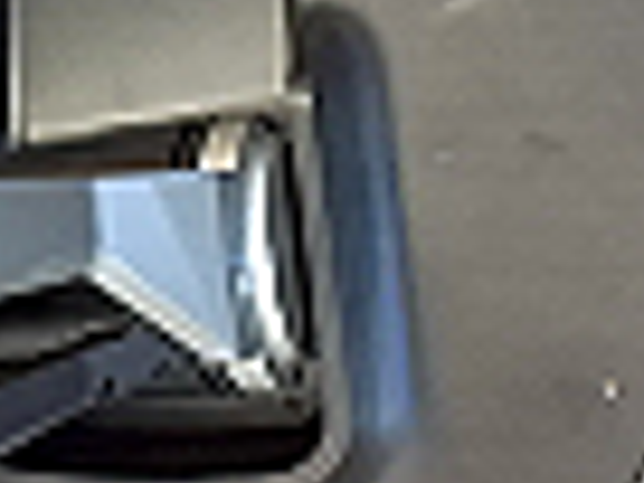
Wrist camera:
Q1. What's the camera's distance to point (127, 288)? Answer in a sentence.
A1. The camera is separated from point (127, 288) by 27.5 cm.

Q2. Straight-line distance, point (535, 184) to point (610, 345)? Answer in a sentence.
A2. Measured point to point, point (535, 184) and point (610, 345) are 7.1 cm apart.

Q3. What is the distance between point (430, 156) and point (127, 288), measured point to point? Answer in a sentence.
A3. From point (430, 156) to point (127, 288) it is 16.4 cm.

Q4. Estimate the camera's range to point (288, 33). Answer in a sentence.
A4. The camera is separated from point (288, 33) by 43.3 cm.

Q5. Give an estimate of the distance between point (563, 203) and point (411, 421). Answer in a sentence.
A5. The actual distance between point (563, 203) and point (411, 421) is close to 11.0 cm.

